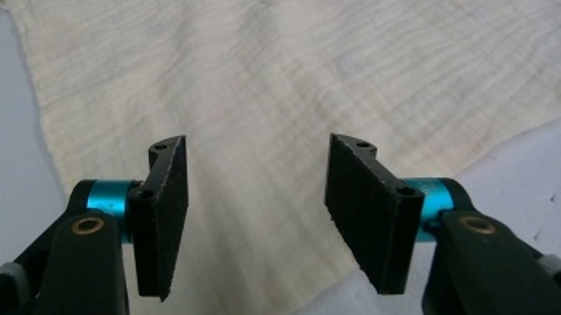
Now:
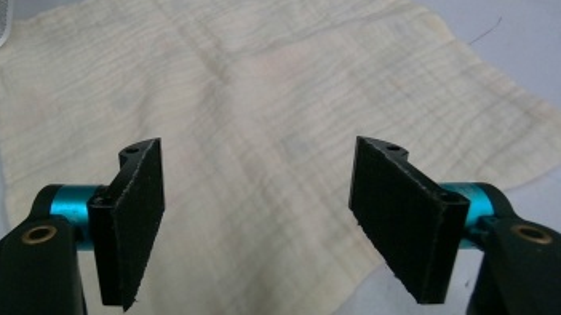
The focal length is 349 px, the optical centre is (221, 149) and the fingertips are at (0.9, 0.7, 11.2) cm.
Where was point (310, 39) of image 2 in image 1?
out of view
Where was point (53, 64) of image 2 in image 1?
out of view
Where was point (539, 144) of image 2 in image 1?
out of view
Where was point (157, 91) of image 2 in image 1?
[195, 16]
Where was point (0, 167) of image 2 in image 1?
[33, 91]
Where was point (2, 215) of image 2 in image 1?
[37, 134]
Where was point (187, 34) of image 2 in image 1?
out of view
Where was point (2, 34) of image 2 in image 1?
out of view
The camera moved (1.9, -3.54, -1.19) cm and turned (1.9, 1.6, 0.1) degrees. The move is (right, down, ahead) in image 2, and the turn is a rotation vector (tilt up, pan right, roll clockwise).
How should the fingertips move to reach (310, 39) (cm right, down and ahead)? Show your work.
Match in image 1: out of view, so can't triangulate
Depth ≈ 24.2 cm
Right of the camera = (x - centre x) · depth / focal length = (310 - 221) · 24.2 / 349 = 6.2 cm
Down from the camera = (y - centre y) · depth / focal length = (39 - 149) · 24.2 / 349 = -7.6 cm
From the fingertips = (right, down, depth) - fingertips = (6.2, -7.6, 24.2) - (0.9, 0.7, 11.2) = (5.3, -8.3, 13.0) cm
Between the fingers? no
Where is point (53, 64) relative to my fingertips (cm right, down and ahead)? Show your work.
Match in image 1: out of view, so can't triangulate
Depth ≈ 24.4 cm
Right of the camera ≈ -11.9 cm
Down from the camera ≈ -6.0 cm
From the fingertips = (right, down, depth) - fingertips = (-11.9, -6.0, 24.4) - (0.9, 0.7, 11.2) = (-12.8, -6.7, 13.2) cm
Between the fingers? no
